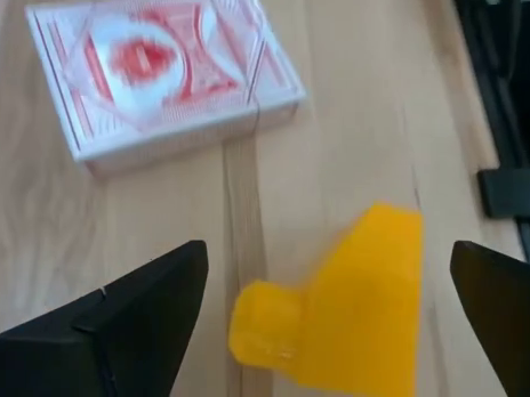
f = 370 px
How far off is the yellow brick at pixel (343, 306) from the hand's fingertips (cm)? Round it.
2 centimetres.
